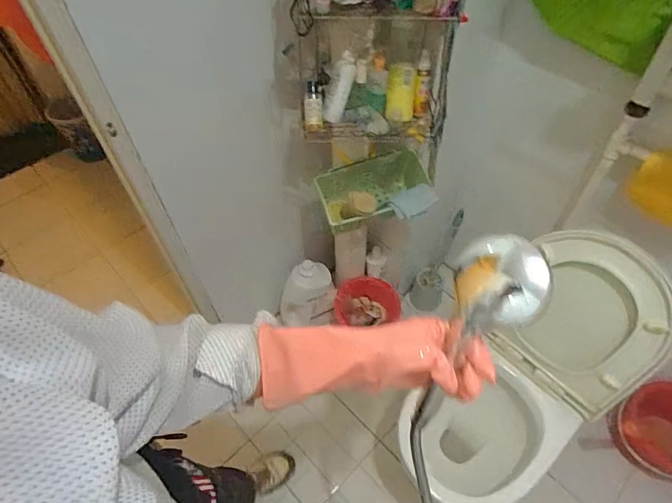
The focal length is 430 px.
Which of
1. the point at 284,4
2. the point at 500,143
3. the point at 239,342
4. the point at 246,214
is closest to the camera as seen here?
the point at 239,342

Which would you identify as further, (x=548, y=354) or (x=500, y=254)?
(x=548, y=354)

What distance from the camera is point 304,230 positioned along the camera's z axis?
161.4 cm

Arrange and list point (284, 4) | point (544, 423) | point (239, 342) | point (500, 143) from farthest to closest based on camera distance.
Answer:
point (500, 143), point (544, 423), point (284, 4), point (239, 342)

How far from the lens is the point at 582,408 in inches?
41.84

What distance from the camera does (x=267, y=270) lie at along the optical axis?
1.792 meters

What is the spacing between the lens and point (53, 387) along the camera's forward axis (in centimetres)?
25.3

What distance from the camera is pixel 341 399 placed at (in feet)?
4.855

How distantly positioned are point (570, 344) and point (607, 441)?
24.48 inches

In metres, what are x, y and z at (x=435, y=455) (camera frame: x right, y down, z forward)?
(0.290, 0.597, 1.252)

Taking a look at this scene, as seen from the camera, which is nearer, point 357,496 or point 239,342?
point 239,342

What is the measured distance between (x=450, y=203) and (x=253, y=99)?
76.9 cm

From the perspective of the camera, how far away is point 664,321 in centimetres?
87.4

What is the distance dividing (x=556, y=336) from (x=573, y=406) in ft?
0.629

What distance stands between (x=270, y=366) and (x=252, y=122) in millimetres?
924

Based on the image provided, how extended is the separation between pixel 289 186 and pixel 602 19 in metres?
0.880

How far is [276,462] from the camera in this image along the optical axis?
1352 millimetres

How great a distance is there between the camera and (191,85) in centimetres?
119.2

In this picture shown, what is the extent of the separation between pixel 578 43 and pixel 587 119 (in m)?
0.233

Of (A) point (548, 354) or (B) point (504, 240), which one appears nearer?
(B) point (504, 240)

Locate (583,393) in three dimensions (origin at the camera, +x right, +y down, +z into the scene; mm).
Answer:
(605, 347, 1049)

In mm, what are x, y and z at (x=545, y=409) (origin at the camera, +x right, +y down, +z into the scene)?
(548, 413, 1123)

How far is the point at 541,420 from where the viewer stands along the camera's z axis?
1.127 metres
